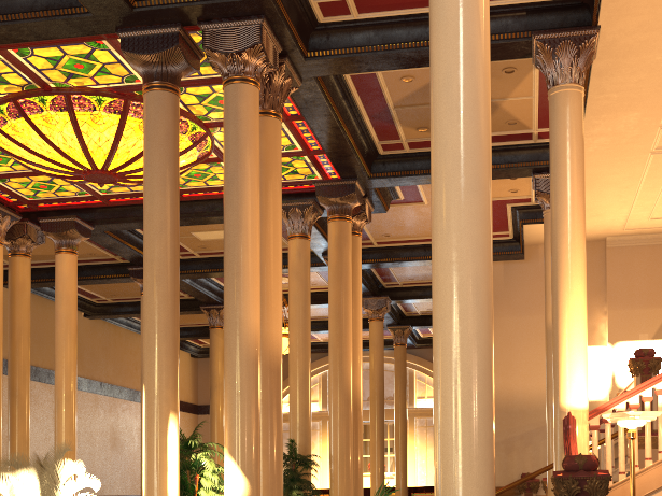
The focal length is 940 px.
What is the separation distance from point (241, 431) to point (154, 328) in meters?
1.35

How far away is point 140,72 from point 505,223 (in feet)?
30.1

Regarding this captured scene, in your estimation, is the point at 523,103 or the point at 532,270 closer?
the point at 523,103

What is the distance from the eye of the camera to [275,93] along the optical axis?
10.6 m

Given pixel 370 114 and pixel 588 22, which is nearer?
pixel 588 22

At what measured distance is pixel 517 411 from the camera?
18.8m

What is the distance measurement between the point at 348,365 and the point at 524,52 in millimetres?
5312

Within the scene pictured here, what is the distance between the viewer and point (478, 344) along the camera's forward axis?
5.20 m

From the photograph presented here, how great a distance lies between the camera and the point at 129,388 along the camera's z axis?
26681mm

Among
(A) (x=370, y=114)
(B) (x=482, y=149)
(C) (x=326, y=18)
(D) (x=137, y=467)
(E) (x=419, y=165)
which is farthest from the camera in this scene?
(D) (x=137, y=467)

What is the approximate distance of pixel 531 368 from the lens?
62.1 ft

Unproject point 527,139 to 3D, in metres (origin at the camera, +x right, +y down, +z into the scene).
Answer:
(2.73, -1.49, 13.59)

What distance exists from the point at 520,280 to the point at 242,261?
36.8 feet

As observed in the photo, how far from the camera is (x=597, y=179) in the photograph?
15.6 m

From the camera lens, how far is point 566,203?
31.4 ft

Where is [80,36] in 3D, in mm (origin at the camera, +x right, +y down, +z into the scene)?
(-2485, -2012, 10092)

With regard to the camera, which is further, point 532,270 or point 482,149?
point 532,270

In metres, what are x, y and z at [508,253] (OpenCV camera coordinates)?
(3.48, 0.10, 18.66)

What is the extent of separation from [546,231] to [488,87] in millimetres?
8618

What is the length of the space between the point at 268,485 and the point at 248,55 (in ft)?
13.9

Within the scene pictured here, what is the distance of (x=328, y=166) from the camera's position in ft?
47.8

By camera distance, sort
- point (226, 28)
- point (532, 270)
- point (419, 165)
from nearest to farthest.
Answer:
point (226, 28) < point (419, 165) < point (532, 270)

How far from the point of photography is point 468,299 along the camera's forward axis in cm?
526
